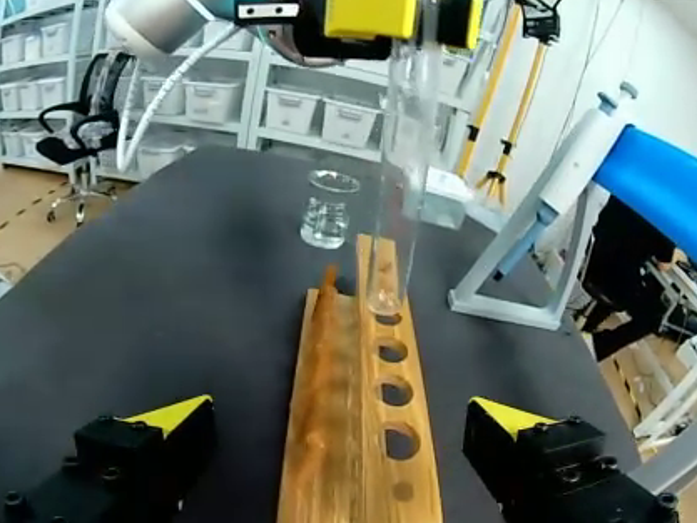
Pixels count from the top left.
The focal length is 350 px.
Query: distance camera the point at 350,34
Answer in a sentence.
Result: The estimated depth of the point at 350,34 from the camera is 0.4 ft.
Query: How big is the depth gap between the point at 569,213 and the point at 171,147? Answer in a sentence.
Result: Depth-wise, the point at 569,213 exceeds the point at 171,147 by 1.7 ft.
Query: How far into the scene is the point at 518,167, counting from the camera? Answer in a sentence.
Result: Measured from the camera, the point at 518,167 is 7.5 ft away.
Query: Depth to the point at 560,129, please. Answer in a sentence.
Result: Seen from the camera, the point at 560,129 lies at a depth of 6.9 ft.
